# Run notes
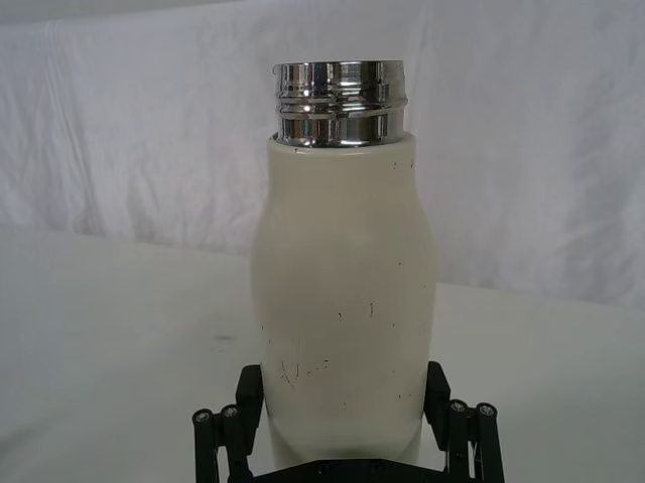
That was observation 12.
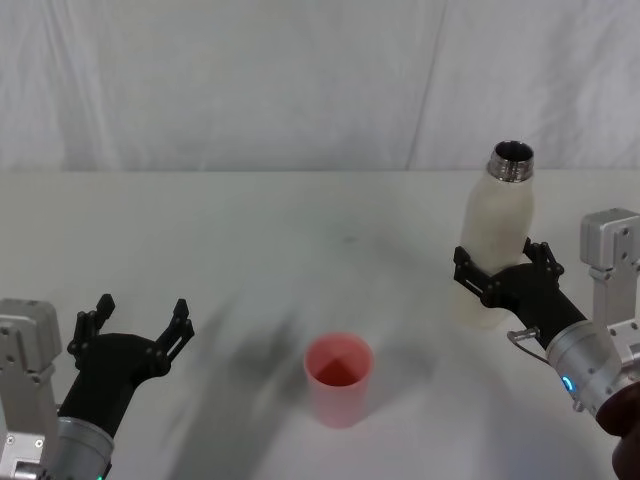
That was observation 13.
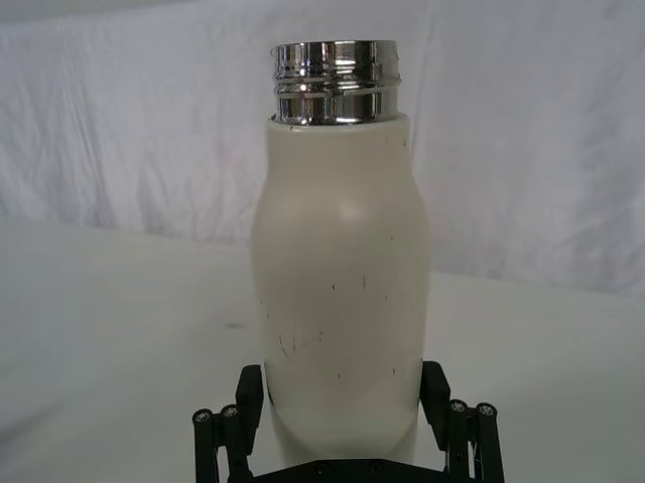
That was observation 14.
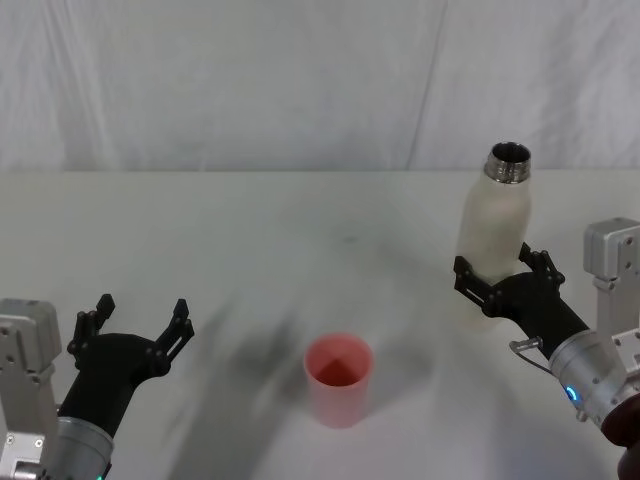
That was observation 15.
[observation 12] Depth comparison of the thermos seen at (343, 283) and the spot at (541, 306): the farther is the spot at (541, 306).
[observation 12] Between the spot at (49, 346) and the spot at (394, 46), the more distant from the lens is the spot at (394, 46).
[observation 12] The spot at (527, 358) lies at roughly 13.5 inches from the camera.
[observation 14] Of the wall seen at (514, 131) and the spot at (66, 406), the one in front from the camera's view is the spot at (66, 406).
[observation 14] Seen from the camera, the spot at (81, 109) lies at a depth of 24.9 inches.
